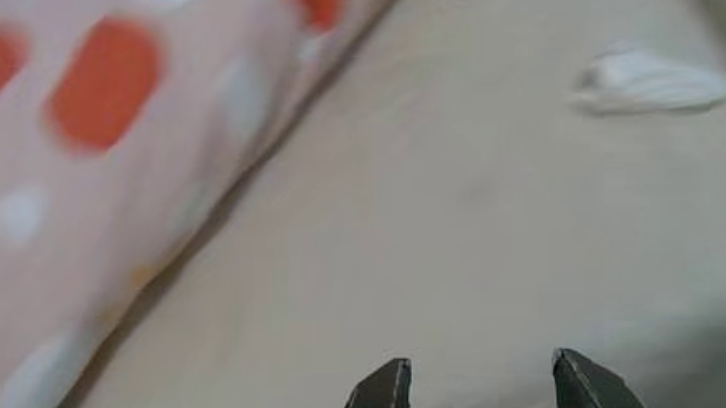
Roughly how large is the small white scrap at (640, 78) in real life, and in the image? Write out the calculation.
Physical span ≈ 8.7 cm
Edge pixels: (579, 81), (722, 75)
Span in the image = √((722 - 579)² + (81 - 75)²) = 143 px
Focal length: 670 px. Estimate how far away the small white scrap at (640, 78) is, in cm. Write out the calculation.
Depth = focal length × physical span / span in the image = 670 × 8.7 / 143 = 40.8 cm
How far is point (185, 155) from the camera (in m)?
0.373
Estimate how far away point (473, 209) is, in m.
0.416
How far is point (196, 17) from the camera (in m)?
0.366
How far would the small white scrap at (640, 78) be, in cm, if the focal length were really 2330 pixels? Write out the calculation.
Depth = focal length × physical span / span in the image = 2330 × 8.7 / 143 = 141.8 cm
